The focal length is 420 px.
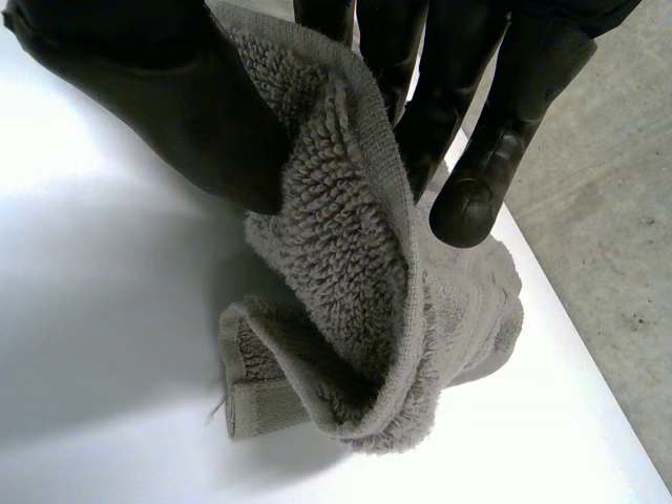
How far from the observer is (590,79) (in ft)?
2.006

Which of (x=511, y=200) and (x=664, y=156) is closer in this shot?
(x=664, y=156)

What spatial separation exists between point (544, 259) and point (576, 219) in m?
0.075

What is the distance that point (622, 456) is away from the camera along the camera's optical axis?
0.483 meters

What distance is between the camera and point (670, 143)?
54.7 cm

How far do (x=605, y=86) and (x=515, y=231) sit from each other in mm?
243

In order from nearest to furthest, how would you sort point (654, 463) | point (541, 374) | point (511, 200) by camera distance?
point (541, 374), point (654, 463), point (511, 200)

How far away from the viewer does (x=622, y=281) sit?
57.2 cm

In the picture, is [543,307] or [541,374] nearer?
[541,374]

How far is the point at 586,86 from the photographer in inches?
24.21

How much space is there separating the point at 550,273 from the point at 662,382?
7.61 inches

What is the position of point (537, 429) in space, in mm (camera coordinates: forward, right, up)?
(365, 182, -161)

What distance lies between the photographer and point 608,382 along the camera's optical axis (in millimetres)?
576

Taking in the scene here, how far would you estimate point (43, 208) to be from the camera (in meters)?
0.161

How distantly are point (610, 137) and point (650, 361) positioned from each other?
0.316 meters

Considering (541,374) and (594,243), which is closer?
(541,374)

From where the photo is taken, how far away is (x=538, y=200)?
65.1 centimetres

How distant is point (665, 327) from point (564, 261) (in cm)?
14.6

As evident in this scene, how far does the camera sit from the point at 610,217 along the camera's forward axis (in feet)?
1.922

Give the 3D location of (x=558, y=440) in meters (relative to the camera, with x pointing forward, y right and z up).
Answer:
(0.389, 0.214, -0.182)

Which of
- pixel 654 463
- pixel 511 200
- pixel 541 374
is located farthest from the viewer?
pixel 511 200

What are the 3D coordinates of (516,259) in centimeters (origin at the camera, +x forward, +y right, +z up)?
(58.2, 25.9, -1.6)

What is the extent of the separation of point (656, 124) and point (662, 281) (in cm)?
21.4
